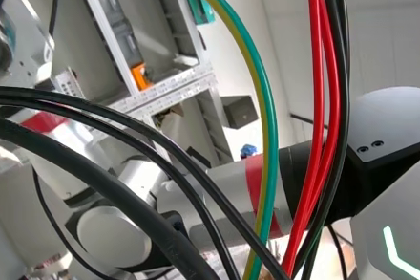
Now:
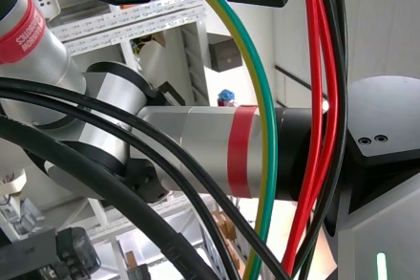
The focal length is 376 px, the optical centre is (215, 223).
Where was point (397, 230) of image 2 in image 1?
[398, 205]
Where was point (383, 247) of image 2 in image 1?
[387, 221]
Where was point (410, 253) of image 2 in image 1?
[412, 221]
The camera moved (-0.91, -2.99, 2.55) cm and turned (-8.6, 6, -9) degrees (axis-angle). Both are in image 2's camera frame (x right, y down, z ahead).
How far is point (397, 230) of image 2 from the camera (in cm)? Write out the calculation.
In image 1: (398, 205)
Lens distortion: small
With the camera's turn undone = (398, 205) rotated by (8.6, -6, 9) degrees = (358, 175)
Parallax in y = 175 - 230 = -55 px
Pixels from centre = 175 - 223 = -48 px
Depth = (focal length * move down - pixels from centre * move ahead) / parallax = (376 * (-2.99) - (-48) * 2.55) / (-55) = (-1124.24 - (-122.4)) / (-55) = -1001.84 / (-55) = 18.2 cm
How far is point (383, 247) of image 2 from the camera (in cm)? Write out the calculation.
In image 1: (387, 221)
Lens distortion: small
With the camera's turn undone = (387, 221) rotated by (8.6, -6, 9) degrees = (345, 189)
Parallax in y = 189 - 247 = -58 px
Pixels from centre = 189 - 223 = -34 px
Depth = (focal length * move down - pixels from centre * move ahead) / parallax = (376 * (-2.99) - (-34) * 2.55) / (-58) = (-1124.24 - (-86.7)) / (-58) = -1037.54 / (-58) = 17.9 cm
